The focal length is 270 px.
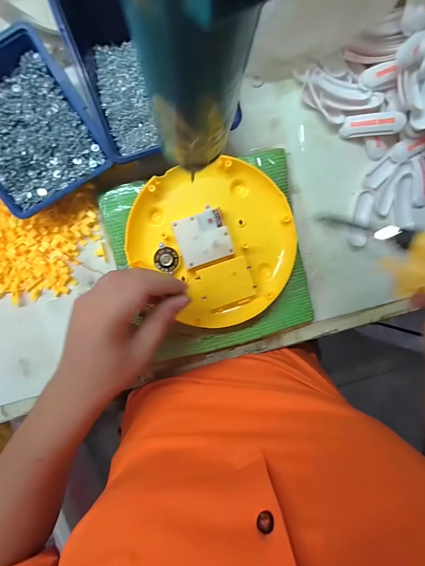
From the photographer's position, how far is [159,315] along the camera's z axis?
23.1cm

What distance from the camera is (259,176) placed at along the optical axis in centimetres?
29.7

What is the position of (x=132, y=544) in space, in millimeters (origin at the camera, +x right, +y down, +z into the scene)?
(-52, 169, 175)

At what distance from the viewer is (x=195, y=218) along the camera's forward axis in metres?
0.289

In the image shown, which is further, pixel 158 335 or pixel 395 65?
pixel 395 65

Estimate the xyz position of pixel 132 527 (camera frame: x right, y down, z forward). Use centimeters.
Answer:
(-5.4, 16.6, 18.4)

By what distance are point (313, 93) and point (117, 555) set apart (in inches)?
18.06

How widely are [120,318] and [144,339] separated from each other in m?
0.035

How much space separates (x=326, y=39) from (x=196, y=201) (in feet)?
0.753

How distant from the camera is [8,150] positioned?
0.275 m

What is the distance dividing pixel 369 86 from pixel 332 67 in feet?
0.156

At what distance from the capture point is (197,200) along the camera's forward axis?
1.030 feet

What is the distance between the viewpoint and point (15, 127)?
27.6 centimetres

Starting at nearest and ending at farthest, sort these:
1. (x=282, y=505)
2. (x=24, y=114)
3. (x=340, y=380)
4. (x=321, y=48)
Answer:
(x=282, y=505) < (x=24, y=114) < (x=321, y=48) < (x=340, y=380)

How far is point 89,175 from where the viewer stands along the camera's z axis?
28.1 cm

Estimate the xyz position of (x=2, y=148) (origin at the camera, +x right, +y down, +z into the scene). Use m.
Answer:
(-0.212, -0.136, 0.273)

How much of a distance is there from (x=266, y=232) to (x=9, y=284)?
0.311 m

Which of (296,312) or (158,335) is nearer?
(158,335)

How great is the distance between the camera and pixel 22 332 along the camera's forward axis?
1.099ft

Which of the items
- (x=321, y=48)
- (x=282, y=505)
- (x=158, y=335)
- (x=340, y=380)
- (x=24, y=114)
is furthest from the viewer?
(x=340, y=380)

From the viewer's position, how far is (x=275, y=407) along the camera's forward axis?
25.8 centimetres

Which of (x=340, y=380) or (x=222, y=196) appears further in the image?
(x=340, y=380)

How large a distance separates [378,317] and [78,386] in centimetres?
36.7
